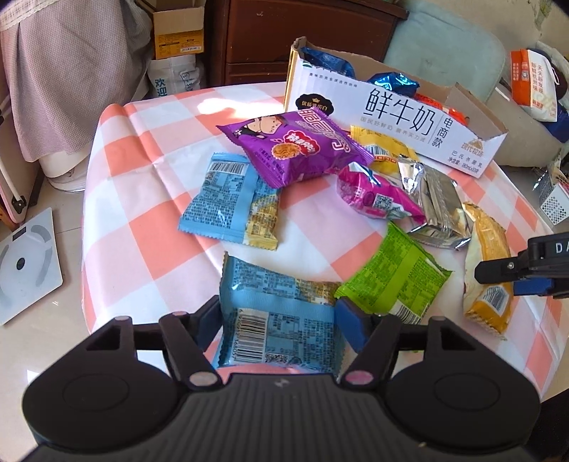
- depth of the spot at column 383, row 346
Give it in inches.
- It's roughly 2.9 inches from the lens.
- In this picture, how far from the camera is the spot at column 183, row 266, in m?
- Roughly 0.169 meters.
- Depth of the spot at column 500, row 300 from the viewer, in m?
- The camera is 0.144 meters from the spot at column 500, row 300.
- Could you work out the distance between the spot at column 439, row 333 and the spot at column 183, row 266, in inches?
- ~6.0 inches
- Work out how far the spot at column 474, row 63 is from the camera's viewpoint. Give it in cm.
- Roughly 35.4 centimeters from the viewpoint.
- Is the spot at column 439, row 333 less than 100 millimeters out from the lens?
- yes
